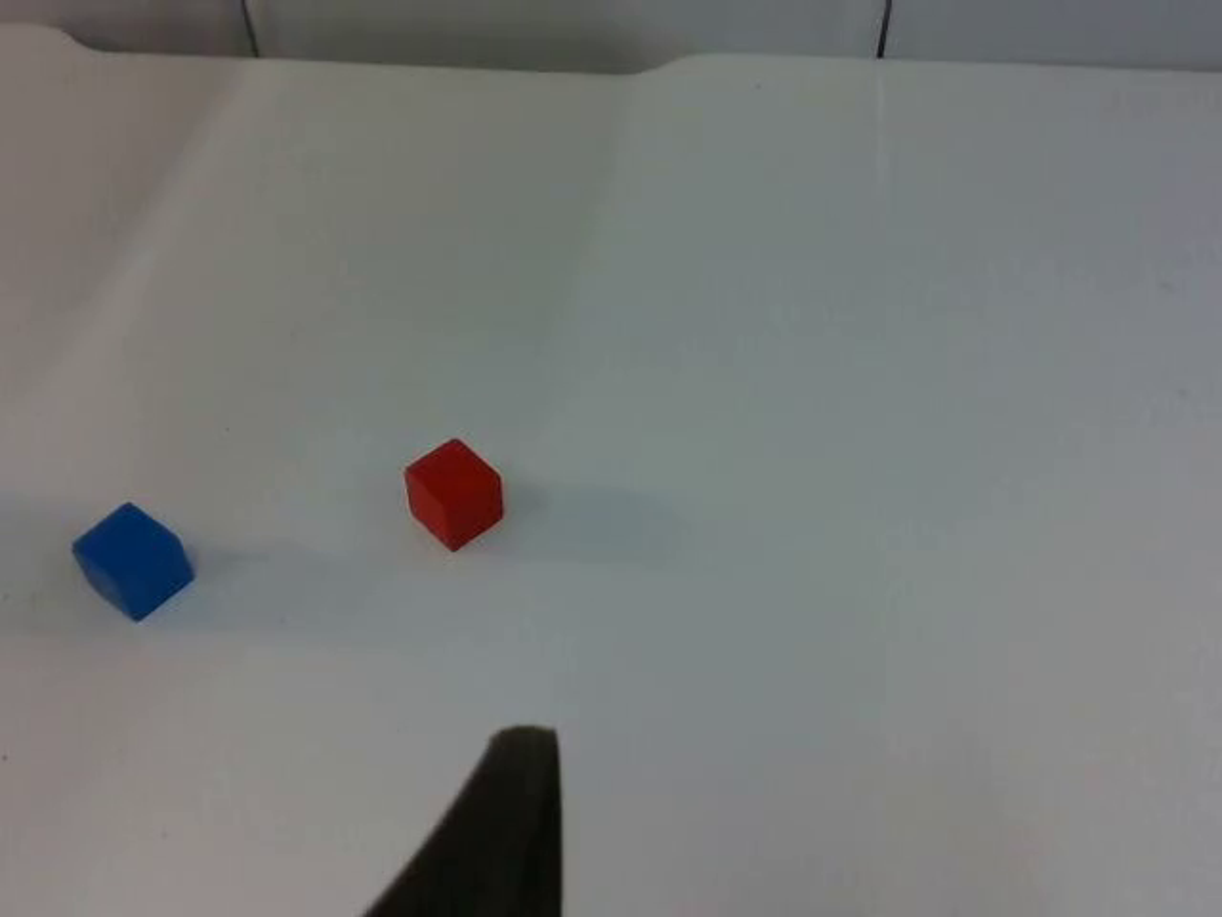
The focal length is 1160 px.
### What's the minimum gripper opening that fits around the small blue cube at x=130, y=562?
about 1.5 in

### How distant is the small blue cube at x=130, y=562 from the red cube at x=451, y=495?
about 5.0 in

